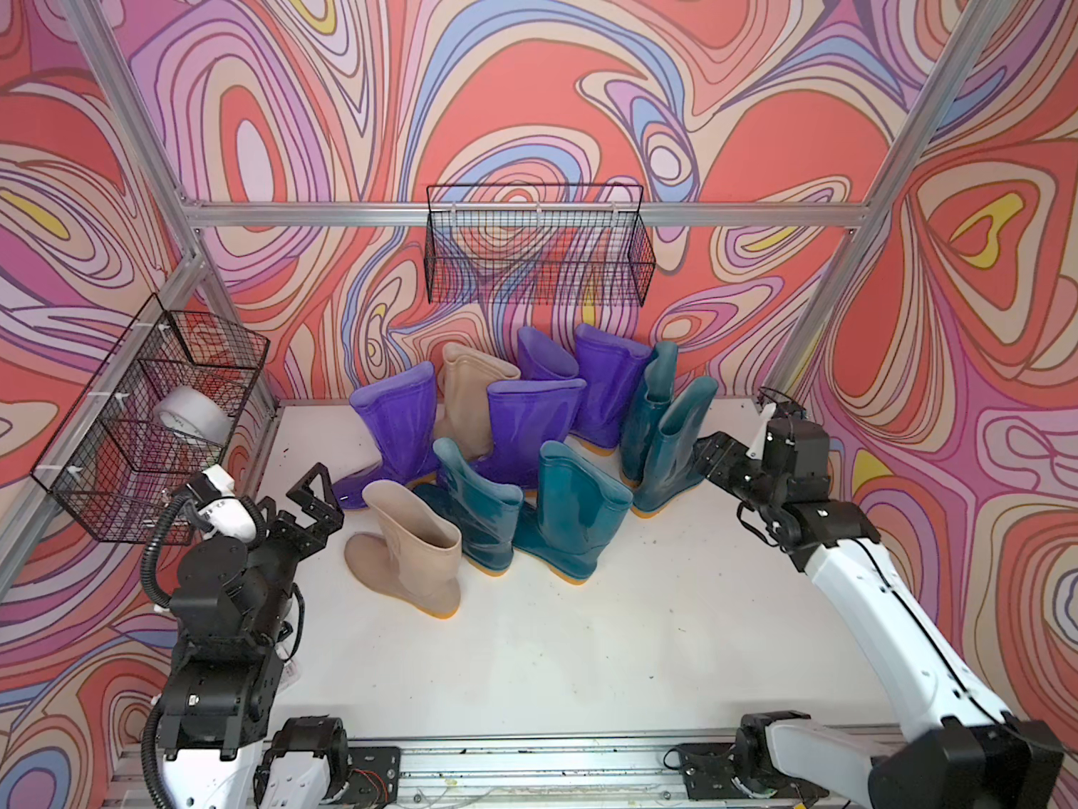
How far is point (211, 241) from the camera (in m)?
0.958
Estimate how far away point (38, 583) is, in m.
0.640
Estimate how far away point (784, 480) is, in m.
0.589
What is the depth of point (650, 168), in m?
0.883
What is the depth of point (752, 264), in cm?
101.4
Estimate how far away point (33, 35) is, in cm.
63.2
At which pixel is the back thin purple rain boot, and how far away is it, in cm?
(540, 356), 98.2 cm
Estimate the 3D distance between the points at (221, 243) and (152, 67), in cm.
26.9
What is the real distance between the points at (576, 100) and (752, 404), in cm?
77.2
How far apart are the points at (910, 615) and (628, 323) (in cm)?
78.2
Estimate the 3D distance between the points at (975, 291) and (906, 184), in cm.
25.0
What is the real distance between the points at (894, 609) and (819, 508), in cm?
12.1
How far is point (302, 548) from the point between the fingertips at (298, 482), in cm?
10.2
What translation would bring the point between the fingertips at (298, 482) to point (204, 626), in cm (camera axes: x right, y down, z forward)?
-0.1, 10.7, -20.4
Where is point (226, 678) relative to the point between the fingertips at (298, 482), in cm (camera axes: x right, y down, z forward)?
1.2, 15.4, -19.6
